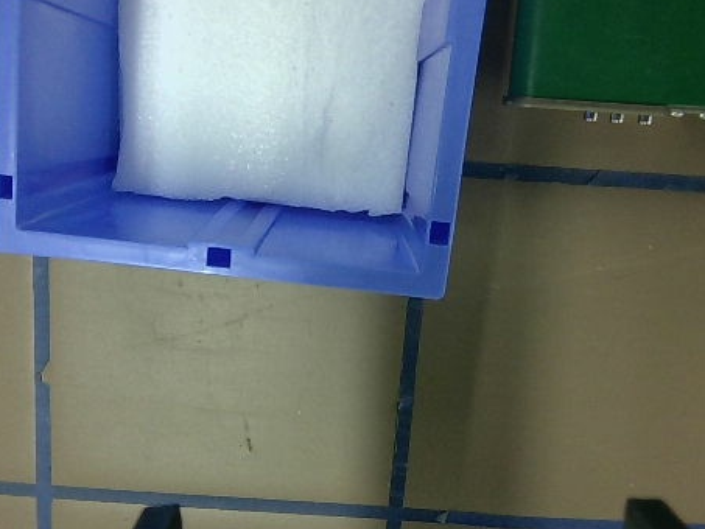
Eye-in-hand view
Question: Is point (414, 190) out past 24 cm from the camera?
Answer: Yep.

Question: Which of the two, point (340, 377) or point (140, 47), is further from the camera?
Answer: Point (340, 377).

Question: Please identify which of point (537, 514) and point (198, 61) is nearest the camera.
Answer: Point (198, 61).

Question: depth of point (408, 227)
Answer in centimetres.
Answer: Around 39 cm.

